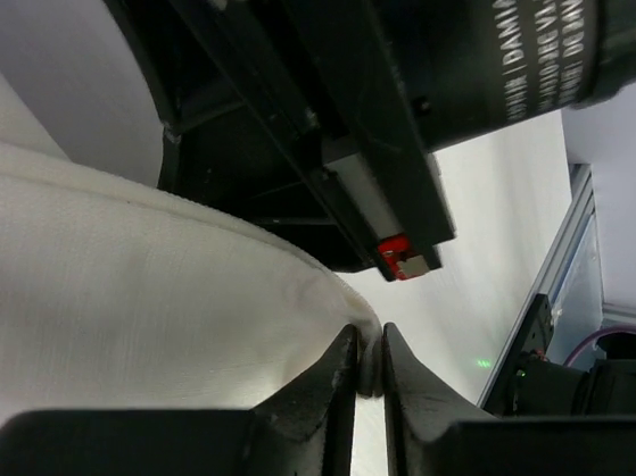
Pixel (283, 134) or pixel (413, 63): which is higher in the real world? Pixel (413, 63).
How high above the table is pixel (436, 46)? 11.5 cm.
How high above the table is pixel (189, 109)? 7.4 cm.
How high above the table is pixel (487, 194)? 0.0 cm.
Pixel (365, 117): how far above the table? 10.8 cm.
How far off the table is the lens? 15.8 cm.
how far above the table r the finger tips 6.6 cm.
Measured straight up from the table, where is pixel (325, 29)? 11.1 cm.
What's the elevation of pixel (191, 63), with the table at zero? 7.8 cm.
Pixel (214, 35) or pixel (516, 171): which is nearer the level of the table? Pixel (516, 171).
